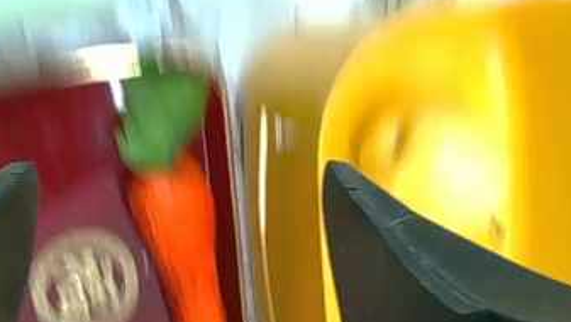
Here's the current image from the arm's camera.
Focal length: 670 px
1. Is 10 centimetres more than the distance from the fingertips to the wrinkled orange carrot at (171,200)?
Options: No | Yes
No
